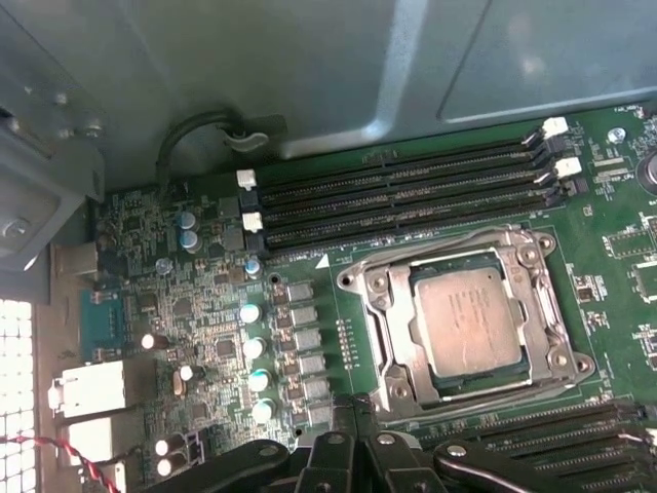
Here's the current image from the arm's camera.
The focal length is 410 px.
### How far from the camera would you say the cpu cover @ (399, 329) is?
6.8 in

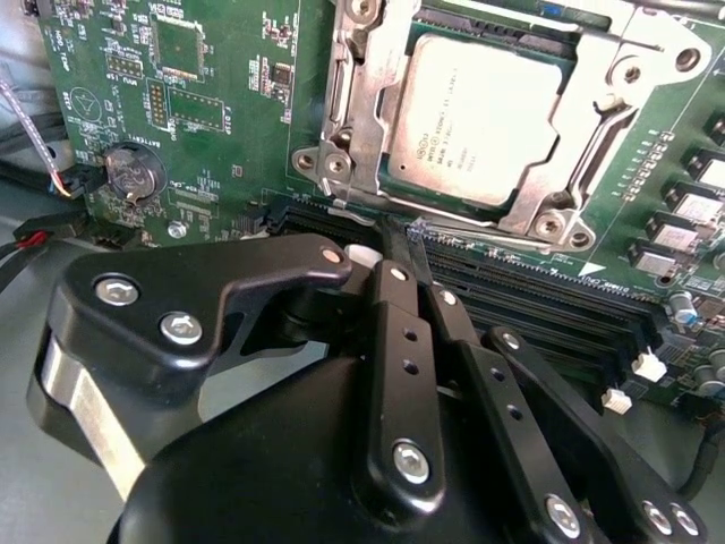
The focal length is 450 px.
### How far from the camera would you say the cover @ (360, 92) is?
5.0 in

